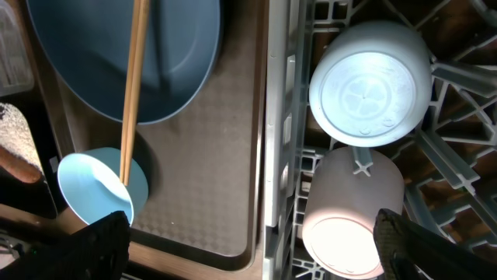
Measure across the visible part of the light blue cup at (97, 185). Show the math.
Real span ~ 12.0 cm
Opposite edges: (59, 185), (147, 185)
Span in pixels = 147 - 59 = 88 px
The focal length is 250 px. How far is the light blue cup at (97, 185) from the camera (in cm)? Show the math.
Distance from the camera = focal length * real span / span in pixels = 250 * 12.0 / 88 = 34.1 cm
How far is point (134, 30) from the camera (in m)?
0.229
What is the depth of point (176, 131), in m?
0.298
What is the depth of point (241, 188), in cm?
29.8
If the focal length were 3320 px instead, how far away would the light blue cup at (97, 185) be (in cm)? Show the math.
Distance from the camera = focal length * real span / span in pixels = 3320 * 12.0 / 88 = 452.7 cm
